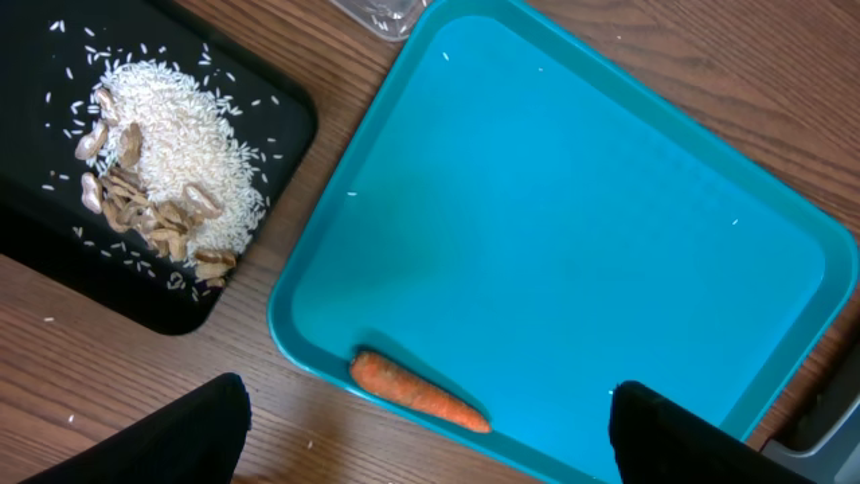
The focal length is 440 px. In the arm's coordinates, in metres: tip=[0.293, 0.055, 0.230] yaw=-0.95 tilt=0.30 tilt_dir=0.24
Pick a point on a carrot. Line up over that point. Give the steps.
Carrot: at (380, 377)
Going straight down, the gripper lands at: (394, 232)
Error right in the image ≈ -0.011 m
Error up in the image ≈ -0.101 m
Image right, in the arm's axes = (cos(yaw), sin(yaw)) = (cos(-0.95), sin(-0.95)) = (0.582, -0.813)
Image up, in the arm's axes = (-sin(yaw), cos(yaw)) = (0.813, 0.582)
Move = error right × image right + error up × image up = -0.011 × (0.582, -0.813) + (-0.101) × (0.813, 0.582) = (-0.089, -0.050) m
Goal = tip + move = (0.293, 0.055) + (-0.089, -0.050) = (0.204, 0.005) m
Distance to move = √((-0.089)² + (-0.050)²) = 0.102 m
Already lined up (within 0.02 m)? 0.102 ≥ 0.02, so no
